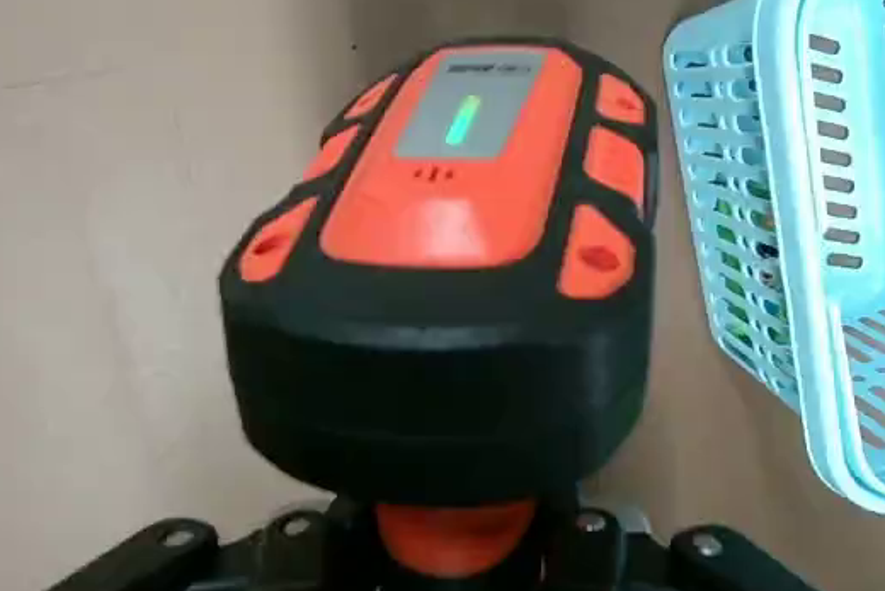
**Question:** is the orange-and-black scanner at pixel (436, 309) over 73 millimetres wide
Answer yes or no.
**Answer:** no

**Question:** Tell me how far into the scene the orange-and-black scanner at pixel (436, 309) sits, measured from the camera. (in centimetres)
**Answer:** About 8 centimetres.

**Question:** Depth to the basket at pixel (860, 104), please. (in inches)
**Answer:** It's 20 inches away.

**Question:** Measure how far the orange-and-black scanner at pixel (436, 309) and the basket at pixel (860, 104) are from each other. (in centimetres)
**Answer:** 52 centimetres or so.

